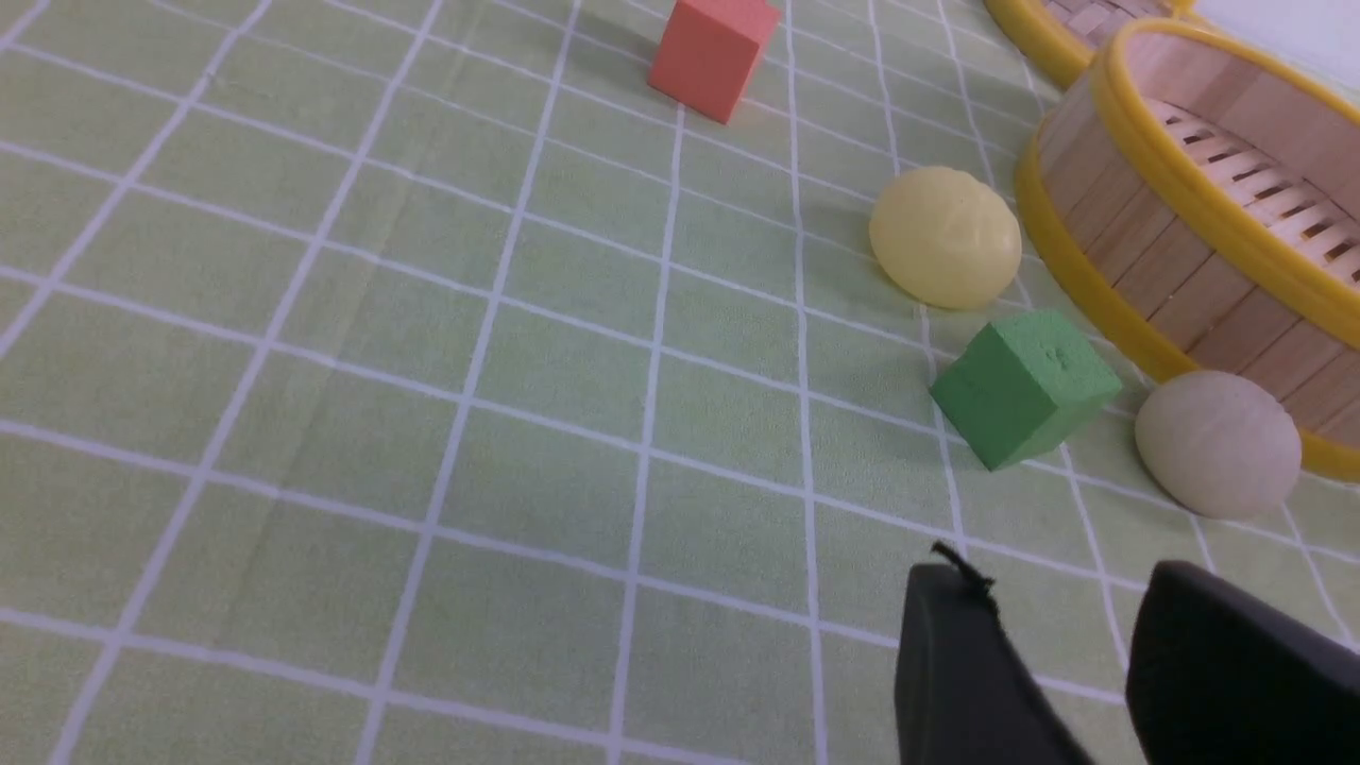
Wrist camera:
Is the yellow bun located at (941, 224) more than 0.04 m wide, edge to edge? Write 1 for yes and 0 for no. 1
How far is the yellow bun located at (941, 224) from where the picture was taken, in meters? 0.328 m
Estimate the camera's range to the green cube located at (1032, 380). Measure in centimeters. 28.1 cm
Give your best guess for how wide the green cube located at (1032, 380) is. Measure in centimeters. 4.8 cm
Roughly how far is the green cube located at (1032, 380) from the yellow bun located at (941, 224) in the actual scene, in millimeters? 73 mm
